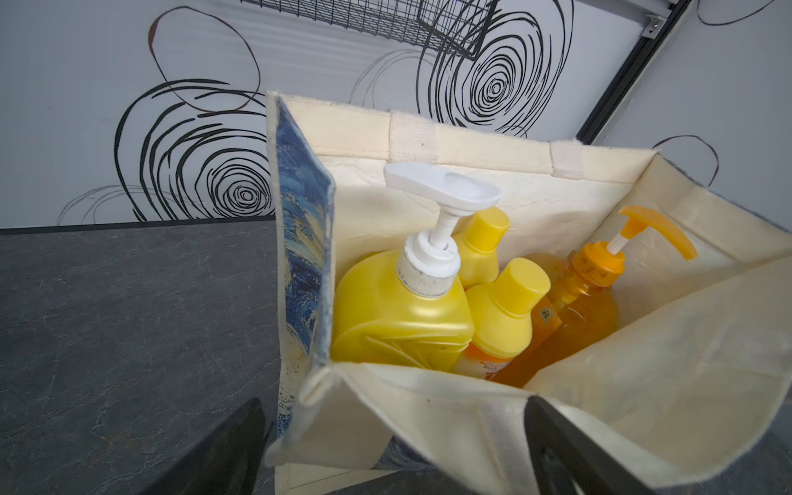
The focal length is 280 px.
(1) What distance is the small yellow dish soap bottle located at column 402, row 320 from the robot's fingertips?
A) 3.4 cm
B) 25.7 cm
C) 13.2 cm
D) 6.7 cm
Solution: D
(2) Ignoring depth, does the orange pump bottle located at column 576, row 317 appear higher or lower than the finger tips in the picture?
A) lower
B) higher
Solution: B
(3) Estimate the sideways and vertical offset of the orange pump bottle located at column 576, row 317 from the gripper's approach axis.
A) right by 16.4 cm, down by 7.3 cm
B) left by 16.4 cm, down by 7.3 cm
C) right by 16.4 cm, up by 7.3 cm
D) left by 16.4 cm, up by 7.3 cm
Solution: A
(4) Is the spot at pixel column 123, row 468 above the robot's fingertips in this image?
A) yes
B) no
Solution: B
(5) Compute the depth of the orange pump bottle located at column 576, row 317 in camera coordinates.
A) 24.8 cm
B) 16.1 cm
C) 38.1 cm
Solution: A
